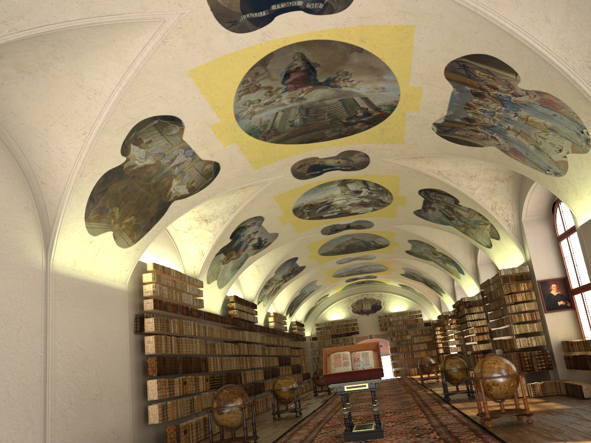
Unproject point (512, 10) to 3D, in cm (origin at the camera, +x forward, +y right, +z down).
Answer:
(821, 349, -356)

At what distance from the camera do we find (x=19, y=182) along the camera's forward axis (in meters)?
9.74

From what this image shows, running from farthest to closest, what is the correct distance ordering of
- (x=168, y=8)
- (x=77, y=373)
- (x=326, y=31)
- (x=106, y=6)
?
(x=77, y=373)
(x=326, y=31)
(x=168, y=8)
(x=106, y=6)

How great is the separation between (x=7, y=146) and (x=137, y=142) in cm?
237

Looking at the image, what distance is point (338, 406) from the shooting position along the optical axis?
755 inches

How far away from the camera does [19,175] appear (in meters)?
9.77

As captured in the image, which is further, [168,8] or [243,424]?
[243,424]

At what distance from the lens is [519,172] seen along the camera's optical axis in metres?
12.7

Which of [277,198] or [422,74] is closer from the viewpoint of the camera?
[422,74]

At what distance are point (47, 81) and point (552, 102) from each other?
9.08 meters

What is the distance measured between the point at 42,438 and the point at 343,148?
1007 cm

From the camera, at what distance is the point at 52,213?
10162mm

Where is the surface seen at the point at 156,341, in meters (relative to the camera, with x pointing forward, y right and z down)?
(13.18, -3.59, 2.84)

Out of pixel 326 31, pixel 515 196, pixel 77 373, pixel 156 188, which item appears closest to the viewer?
pixel 326 31

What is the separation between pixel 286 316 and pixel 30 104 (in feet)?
87.3

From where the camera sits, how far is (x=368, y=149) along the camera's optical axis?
14.7 metres

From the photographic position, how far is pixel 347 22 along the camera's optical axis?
913 cm

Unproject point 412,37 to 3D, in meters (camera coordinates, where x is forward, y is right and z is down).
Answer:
(9.38, 2.14, -3.57)

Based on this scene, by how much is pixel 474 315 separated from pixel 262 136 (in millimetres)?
14940

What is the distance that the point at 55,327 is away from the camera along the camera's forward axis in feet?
32.8

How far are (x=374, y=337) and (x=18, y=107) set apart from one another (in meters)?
35.5

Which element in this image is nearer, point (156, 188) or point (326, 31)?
point (326, 31)

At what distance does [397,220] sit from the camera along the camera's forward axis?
21.9 metres
